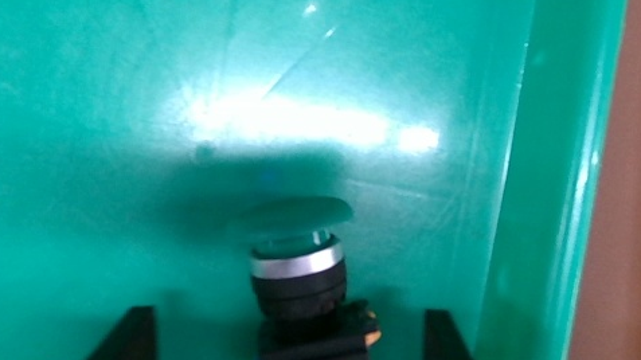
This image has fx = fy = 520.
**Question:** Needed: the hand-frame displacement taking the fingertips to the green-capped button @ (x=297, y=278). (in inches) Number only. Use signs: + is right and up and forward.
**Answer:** 0.1, 0.8, -0.5

